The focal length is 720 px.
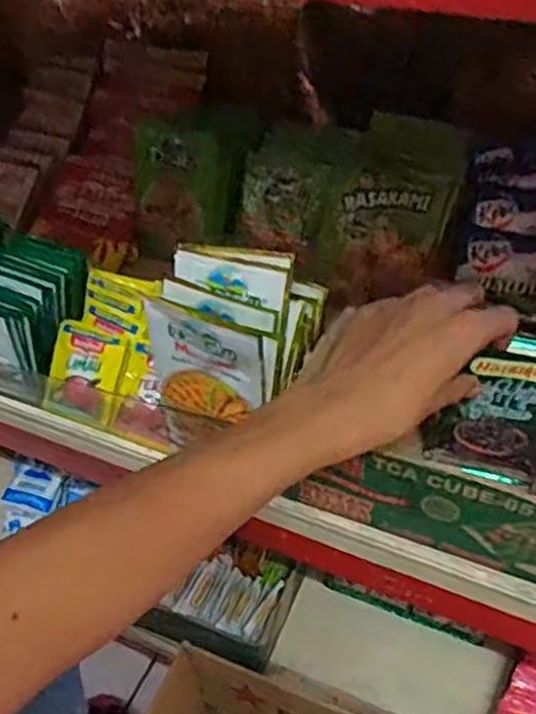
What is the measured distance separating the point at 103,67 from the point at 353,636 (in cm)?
73.7

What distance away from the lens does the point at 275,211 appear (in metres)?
0.70

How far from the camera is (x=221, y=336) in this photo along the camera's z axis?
1.442ft

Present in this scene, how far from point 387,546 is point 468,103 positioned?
1.378 feet

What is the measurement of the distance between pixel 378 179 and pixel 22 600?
0.48 meters

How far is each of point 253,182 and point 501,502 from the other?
15.52 inches

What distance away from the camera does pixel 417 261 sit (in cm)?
65.7

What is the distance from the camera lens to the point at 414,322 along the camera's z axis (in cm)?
43.2

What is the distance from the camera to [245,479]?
0.37 m

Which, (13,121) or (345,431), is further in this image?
(13,121)

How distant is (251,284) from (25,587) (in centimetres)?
23.9

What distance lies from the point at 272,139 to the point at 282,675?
605mm

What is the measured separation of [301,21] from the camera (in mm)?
770

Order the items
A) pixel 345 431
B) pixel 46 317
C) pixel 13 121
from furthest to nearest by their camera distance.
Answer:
1. pixel 13 121
2. pixel 46 317
3. pixel 345 431

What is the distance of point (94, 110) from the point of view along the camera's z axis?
855mm

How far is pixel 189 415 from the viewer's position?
510mm

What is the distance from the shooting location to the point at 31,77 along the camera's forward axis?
889 mm

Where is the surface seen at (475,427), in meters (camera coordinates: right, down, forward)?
(0.146, 0.053, 0.513)

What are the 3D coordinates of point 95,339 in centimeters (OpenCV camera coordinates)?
(-14.1, -1.1, 58.8)

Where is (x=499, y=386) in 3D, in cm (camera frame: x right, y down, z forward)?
(15.7, 2.4, 50.2)

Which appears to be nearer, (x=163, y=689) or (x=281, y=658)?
(x=163, y=689)

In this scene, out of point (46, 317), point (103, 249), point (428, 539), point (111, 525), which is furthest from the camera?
point (103, 249)

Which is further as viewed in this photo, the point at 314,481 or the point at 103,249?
the point at 103,249
